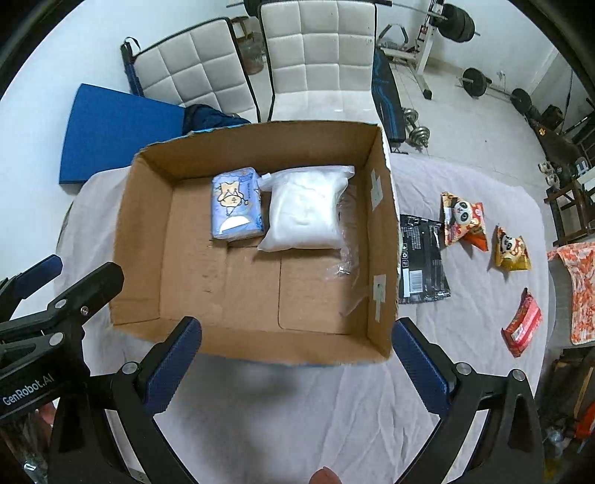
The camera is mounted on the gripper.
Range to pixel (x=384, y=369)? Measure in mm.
About 281 mm
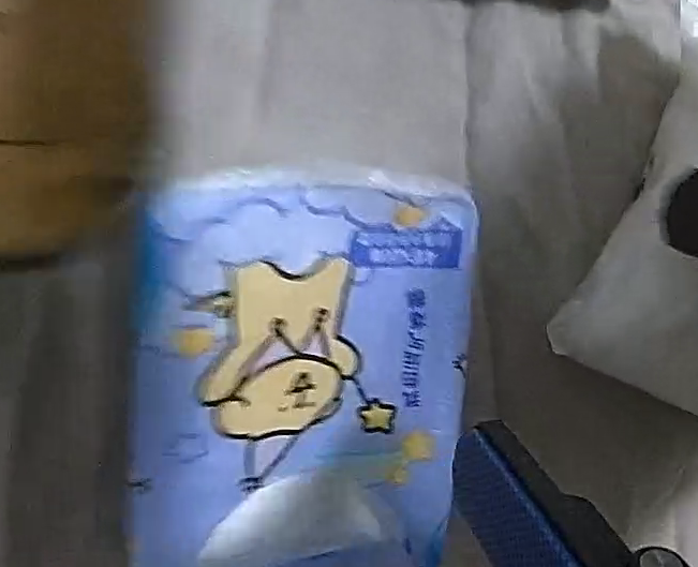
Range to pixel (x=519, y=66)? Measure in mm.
About 123 mm
